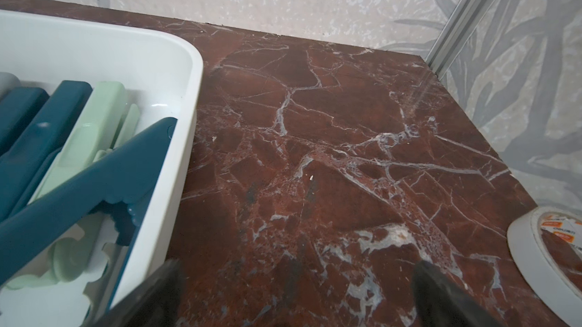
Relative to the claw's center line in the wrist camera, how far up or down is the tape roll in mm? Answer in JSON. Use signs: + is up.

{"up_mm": -96}

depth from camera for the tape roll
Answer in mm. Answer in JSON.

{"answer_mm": 177}

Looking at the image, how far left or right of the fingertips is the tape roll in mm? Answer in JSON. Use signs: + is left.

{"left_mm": -200}

